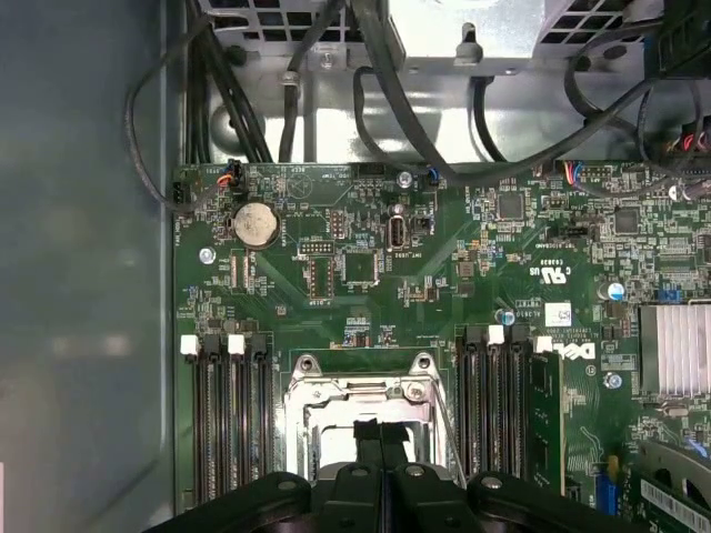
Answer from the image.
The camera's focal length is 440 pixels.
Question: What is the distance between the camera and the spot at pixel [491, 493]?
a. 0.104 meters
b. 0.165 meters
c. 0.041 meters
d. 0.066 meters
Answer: a

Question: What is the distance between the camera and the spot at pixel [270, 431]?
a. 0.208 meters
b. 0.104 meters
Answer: a

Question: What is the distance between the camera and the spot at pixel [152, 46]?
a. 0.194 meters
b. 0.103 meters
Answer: a

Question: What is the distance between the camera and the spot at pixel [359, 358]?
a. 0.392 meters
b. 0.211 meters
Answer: b

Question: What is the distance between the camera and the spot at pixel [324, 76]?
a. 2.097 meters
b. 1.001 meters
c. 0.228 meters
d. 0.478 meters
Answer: c

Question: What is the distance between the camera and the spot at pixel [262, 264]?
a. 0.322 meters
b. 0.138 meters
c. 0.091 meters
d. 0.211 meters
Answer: d

